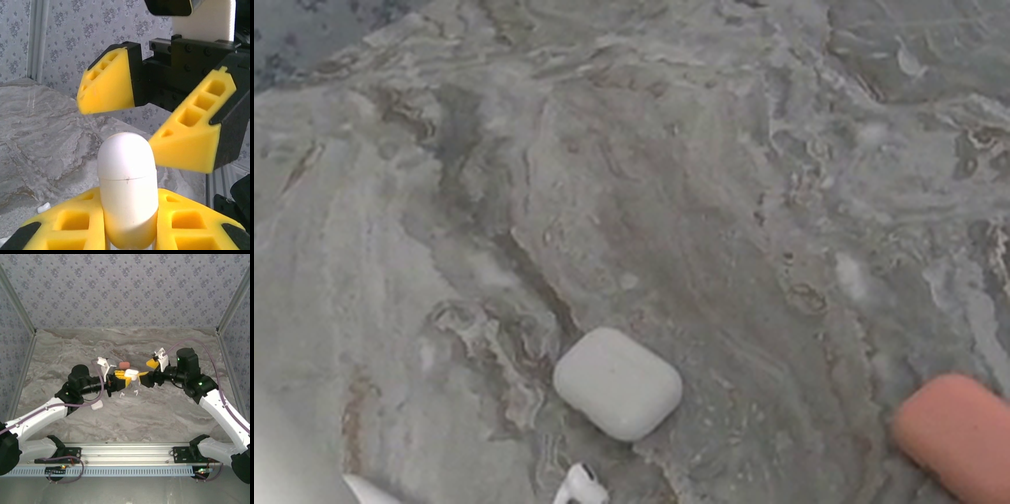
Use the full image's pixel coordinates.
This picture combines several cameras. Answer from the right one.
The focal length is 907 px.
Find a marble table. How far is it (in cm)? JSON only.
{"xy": [766, 148], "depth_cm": 53.4}
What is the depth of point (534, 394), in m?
0.45
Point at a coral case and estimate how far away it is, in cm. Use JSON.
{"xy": [974, 440], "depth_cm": 36.5}
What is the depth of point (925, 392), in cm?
38.7
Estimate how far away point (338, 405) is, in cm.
47.8
